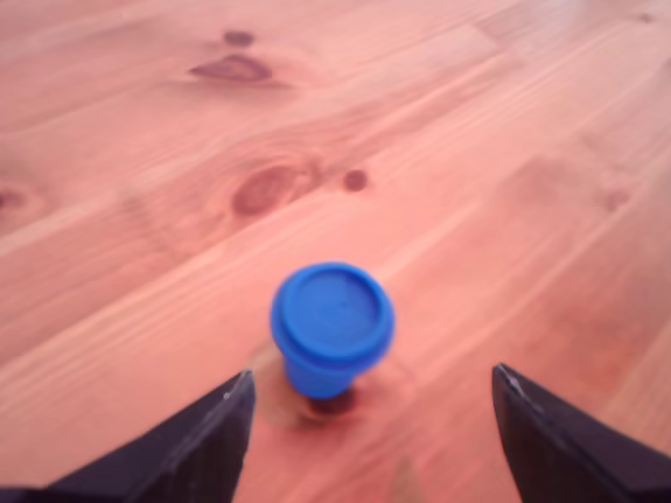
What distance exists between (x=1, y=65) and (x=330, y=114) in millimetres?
151

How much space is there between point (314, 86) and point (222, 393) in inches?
7.75

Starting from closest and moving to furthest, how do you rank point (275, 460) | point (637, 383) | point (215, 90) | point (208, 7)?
point (275, 460), point (637, 383), point (215, 90), point (208, 7)

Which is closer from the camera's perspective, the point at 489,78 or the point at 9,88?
the point at 9,88

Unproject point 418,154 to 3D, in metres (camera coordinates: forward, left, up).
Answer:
(0.254, -0.040, 0.047)

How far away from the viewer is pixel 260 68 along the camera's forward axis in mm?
274

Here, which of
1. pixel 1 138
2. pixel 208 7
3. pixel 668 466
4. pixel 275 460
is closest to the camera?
pixel 668 466

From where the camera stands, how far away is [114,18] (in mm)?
280

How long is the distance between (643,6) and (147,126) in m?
0.360

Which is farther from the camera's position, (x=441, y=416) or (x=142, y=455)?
(x=441, y=416)

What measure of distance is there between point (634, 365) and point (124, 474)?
191 mm

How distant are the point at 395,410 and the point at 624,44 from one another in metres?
0.304

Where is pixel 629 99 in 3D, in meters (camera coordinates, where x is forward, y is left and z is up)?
(0.309, -0.172, 0.089)

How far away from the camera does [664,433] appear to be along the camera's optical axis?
0.186 m

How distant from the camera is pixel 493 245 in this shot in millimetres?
227

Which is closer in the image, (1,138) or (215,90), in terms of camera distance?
(1,138)

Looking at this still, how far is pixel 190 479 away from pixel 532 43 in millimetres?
326

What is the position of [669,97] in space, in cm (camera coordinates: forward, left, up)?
(31.7, -20.1, 9.3)

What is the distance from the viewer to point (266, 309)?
0.634 feet

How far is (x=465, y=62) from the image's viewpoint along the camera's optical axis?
305 mm

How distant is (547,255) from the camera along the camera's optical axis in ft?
0.751

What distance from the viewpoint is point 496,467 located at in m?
0.171

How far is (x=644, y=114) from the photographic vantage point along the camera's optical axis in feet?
0.991
